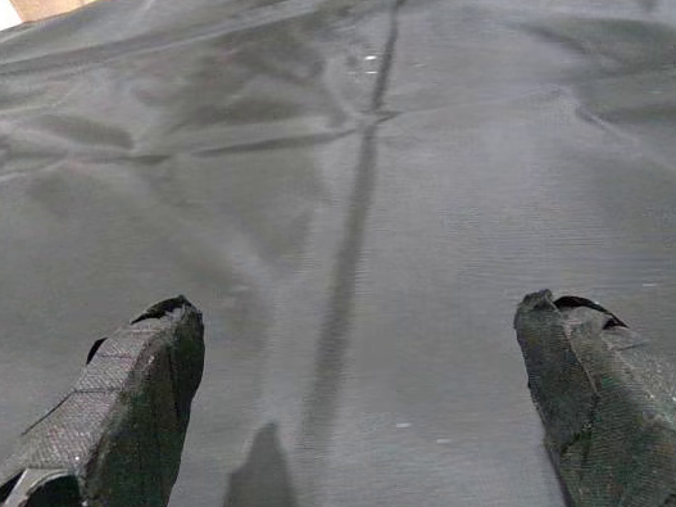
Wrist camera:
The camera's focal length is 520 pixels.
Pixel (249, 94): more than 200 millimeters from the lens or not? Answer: Yes
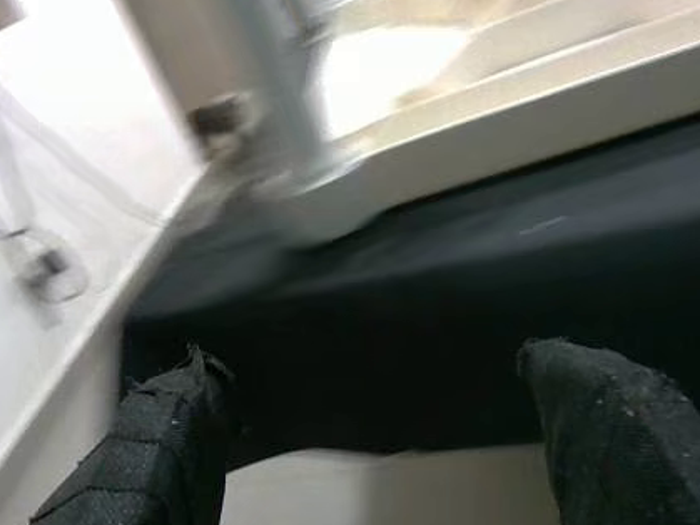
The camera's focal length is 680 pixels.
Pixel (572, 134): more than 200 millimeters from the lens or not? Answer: Yes
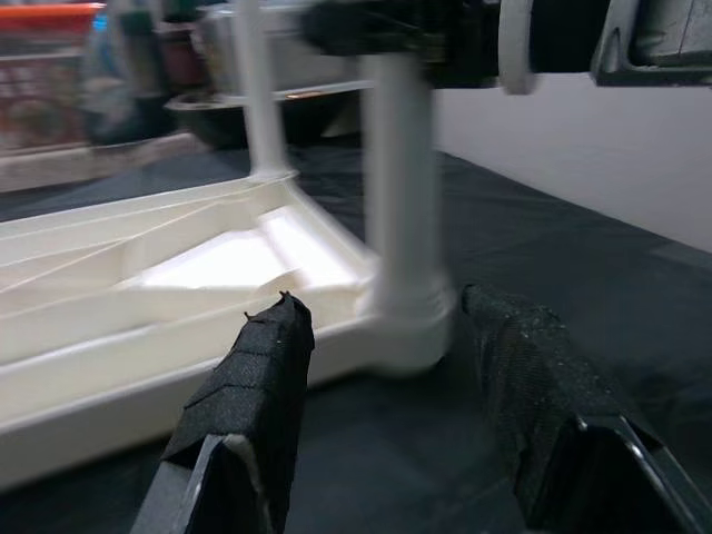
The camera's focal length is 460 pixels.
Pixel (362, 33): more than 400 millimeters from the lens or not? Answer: No
